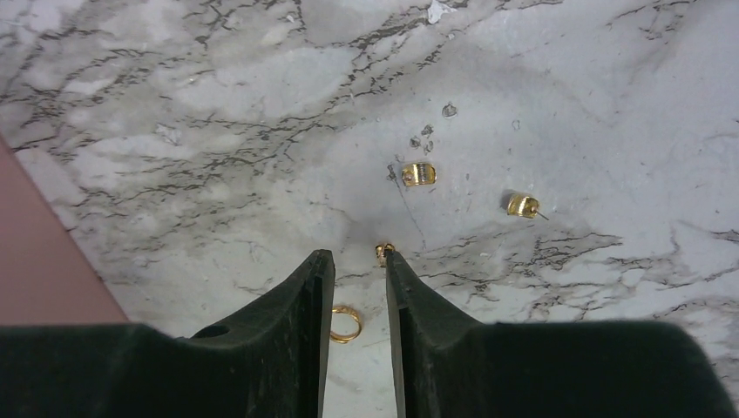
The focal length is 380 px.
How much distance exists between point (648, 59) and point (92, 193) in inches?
9.66

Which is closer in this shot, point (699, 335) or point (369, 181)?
point (369, 181)

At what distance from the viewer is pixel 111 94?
158 mm

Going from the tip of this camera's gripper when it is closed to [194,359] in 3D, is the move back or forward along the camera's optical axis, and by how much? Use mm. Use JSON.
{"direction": "back", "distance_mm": 107}

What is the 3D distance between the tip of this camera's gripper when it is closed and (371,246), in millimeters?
30

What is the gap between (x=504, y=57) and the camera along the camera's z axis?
0.147 m

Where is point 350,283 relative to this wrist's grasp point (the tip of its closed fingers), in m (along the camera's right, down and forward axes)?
(-0.005, 0.017, 0.037)

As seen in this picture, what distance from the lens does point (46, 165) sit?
171 mm

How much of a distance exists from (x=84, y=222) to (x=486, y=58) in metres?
0.198

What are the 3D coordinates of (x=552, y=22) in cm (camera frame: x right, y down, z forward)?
(6.9, -7.2, 14.2)

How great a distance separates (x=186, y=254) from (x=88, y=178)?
5.6cm

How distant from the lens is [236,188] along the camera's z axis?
0.171 meters

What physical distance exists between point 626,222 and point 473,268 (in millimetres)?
71

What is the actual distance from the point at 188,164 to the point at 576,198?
173 mm

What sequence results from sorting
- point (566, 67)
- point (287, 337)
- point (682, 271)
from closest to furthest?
point (287, 337) < point (566, 67) < point (682, 271)

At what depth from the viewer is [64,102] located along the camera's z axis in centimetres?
16.0

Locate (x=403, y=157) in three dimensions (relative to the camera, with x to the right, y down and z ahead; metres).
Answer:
(0.014, -0.023, 0.163)

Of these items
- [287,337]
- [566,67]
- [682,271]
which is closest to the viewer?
[287,337]

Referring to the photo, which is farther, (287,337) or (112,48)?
(112,48)

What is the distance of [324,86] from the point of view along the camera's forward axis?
154 millimetres

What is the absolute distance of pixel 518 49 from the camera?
146 mm

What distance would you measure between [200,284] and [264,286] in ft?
0.107

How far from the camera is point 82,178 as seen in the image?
17.2cm

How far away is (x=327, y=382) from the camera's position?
21.0 cm

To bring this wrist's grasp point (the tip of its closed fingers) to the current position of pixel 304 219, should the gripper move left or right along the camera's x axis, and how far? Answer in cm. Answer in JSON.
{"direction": "left", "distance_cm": 2.6}

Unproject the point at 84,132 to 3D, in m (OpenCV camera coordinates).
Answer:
(-0.126, -0.035, 0.165)
